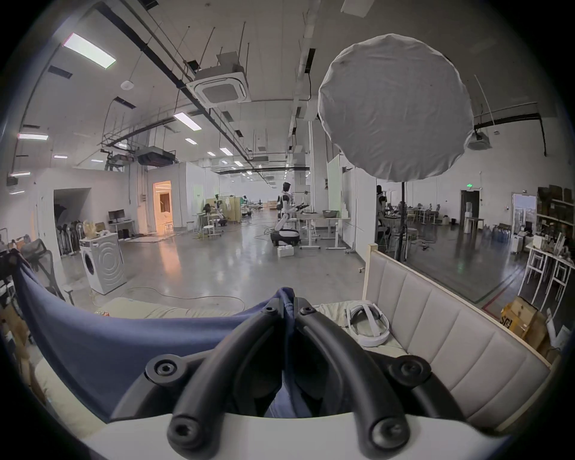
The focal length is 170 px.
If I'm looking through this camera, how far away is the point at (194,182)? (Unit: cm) 660
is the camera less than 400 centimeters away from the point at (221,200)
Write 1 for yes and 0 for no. 0
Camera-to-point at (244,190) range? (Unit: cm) 732
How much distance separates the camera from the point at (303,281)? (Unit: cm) 237
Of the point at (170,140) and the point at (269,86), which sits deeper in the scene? point at (170,140)
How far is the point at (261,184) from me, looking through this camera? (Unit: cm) 728
